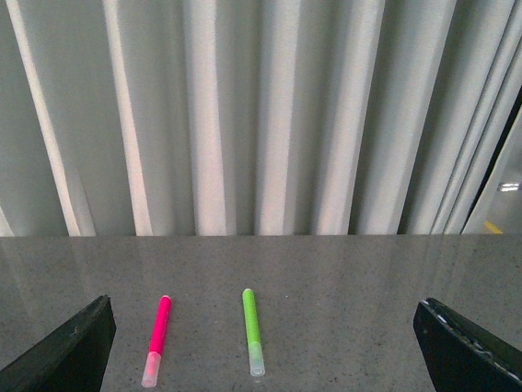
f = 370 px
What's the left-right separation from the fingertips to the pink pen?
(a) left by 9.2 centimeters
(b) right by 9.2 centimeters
a
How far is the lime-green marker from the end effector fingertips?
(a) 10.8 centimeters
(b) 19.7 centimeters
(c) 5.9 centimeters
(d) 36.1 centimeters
d
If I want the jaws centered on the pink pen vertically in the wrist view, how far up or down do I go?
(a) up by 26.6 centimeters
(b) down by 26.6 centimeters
b
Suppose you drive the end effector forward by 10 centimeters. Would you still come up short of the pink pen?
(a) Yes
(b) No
a
